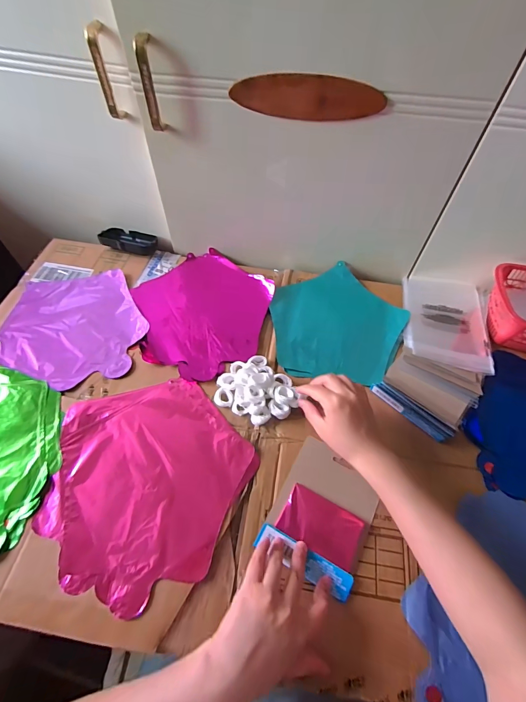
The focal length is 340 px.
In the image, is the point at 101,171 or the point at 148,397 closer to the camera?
the point at 148,397

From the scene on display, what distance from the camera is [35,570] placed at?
0.38 meters

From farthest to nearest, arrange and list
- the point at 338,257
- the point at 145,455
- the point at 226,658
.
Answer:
the point at 338,257
the point at 145,455
the point at 226,658

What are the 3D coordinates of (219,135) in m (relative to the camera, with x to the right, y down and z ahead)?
(-0.075, -0.369, 0.587)

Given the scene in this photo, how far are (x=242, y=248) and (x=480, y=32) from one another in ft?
1.60

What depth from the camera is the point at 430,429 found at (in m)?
0.47

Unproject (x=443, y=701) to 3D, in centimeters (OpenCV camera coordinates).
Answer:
(18.1, 35.1, 34.3)

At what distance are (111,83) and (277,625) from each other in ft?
2.22

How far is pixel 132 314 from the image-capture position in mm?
587

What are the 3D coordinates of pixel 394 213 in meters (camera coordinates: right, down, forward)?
(0.247, -0.257, 0.641)

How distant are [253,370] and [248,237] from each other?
30.6cm

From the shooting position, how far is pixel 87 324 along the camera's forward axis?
582mm

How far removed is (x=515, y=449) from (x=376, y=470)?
9.95 inches

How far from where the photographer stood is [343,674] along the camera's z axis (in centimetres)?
35.5

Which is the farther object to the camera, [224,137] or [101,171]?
[101,171]

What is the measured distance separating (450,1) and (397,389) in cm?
58.8

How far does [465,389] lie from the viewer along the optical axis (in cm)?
51.9

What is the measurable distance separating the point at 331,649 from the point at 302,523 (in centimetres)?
12.1

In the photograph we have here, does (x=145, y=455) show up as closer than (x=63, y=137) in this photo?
Yes

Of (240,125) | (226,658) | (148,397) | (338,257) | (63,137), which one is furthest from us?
(63,137)

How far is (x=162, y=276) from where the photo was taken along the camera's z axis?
65.1cm

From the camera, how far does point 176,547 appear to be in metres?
0.40

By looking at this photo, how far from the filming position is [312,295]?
2.019ft
